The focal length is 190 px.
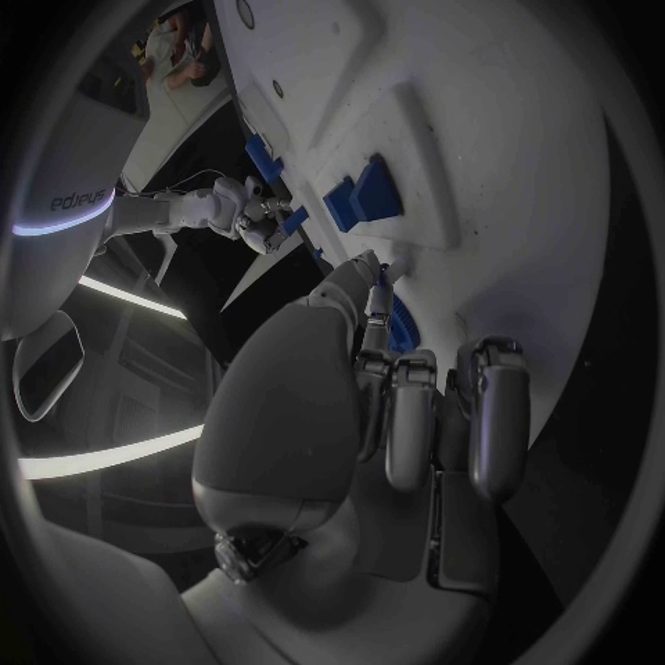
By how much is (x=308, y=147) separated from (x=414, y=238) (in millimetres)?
100

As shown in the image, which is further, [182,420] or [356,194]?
[182,420]

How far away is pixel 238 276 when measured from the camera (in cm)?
123.9

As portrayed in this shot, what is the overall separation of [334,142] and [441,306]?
0.109 m

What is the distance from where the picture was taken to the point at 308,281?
1.347 metres

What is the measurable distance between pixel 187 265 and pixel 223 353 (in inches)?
24.69

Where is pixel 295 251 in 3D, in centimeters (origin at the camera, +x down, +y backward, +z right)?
(-48.2, -128.1, -27.3)

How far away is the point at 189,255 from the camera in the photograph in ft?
3.532

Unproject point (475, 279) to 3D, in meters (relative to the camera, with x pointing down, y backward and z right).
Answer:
(-0.019, -0.065, 0.061)

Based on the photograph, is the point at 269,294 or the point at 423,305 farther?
the point at 269,294

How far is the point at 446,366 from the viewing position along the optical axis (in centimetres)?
14.1

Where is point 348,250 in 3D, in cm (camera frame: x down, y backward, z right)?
(-8.2, -21.5, 1.8)

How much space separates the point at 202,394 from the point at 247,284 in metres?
1.968

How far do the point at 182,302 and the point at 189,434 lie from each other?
862mm

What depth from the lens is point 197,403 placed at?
2.189 metres

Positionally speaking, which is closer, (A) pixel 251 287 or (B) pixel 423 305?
(B) pixel 423 305

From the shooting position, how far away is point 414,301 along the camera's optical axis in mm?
135

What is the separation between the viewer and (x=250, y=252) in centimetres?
120.7

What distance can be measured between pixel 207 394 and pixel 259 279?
2.082m

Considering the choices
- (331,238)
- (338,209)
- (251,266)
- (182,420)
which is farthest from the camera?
(182,420)

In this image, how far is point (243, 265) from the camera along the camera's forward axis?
4.011ft

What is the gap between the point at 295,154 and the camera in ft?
0.539

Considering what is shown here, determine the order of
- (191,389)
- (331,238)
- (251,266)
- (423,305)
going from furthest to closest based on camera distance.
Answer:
(191,389) > (251,266) > (331,238) > (423,305)
